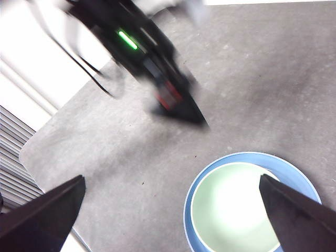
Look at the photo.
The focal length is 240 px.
> The bowl near (234, 210): offset from the fingertips, in the hand frame?
right 10.0 centimetres, then down 19.5 centimetres, then forward 20.4 centimetres
